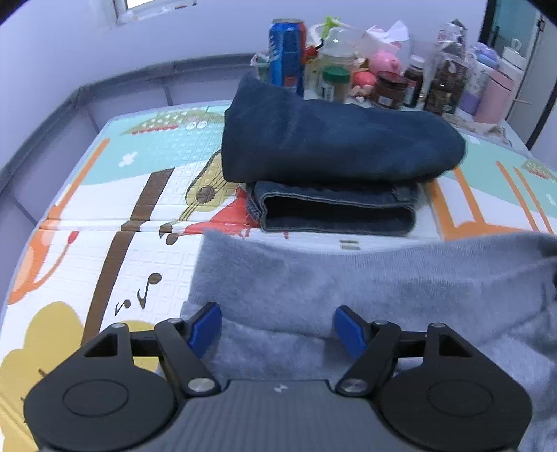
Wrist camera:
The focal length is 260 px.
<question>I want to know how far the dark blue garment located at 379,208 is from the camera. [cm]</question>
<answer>About 24.5 centimeters</answer>
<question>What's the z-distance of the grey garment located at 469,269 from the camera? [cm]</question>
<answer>About 17.2 centimeters</answer>
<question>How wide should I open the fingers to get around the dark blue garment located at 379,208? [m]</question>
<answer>About 0.048 meters</answer>
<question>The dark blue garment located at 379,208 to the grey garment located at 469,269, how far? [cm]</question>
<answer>About 10.8 centimeters</answer>
